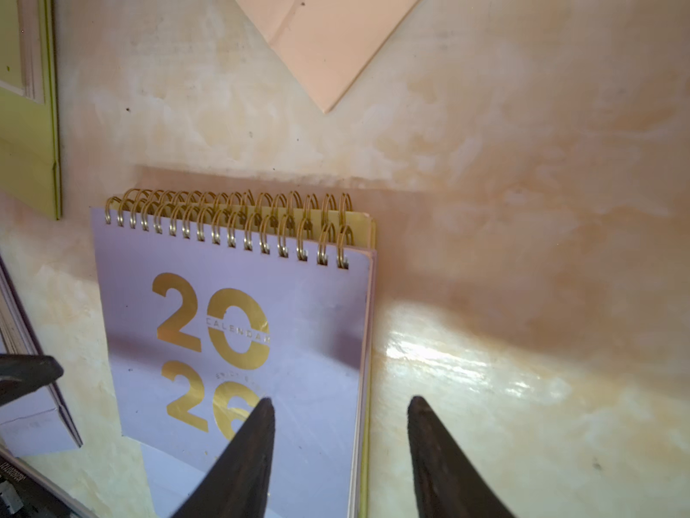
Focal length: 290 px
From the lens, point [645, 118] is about 3.6 inches away.
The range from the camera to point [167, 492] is 8.3 inches.
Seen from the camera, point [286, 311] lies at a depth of 4.6 inches.
